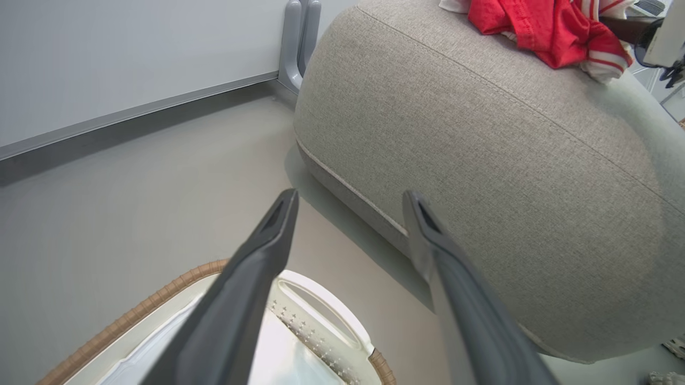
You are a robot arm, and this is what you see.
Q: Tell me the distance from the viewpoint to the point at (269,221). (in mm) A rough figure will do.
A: About 89 millimeters
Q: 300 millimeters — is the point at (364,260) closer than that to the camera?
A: No
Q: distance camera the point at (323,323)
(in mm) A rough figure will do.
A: About 247 millimeters
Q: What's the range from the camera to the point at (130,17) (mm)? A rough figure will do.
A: About 338 millimeters
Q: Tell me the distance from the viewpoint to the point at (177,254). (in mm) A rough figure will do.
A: About 365 millimeters
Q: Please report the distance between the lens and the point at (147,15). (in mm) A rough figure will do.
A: About 353 millimeters
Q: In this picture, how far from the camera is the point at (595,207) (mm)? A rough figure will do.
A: About 238 millimeters
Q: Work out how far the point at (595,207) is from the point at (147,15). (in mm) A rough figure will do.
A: About 589 millimeters
